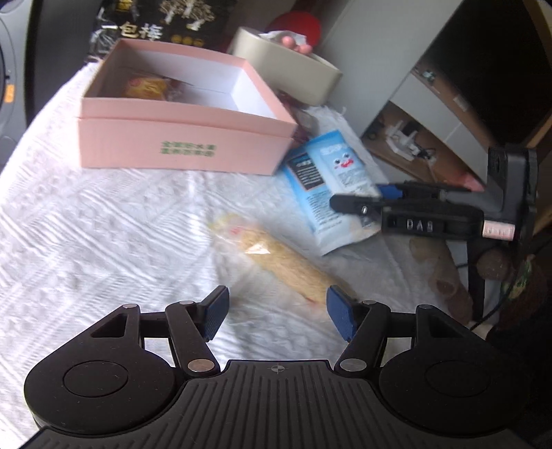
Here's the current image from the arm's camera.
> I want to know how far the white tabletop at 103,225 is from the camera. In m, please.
0.159
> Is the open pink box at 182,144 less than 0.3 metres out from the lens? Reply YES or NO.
YES
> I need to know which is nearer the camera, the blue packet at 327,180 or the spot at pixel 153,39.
blue packet at 327,180
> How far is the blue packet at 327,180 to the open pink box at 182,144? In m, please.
0.149
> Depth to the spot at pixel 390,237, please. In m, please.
0.323
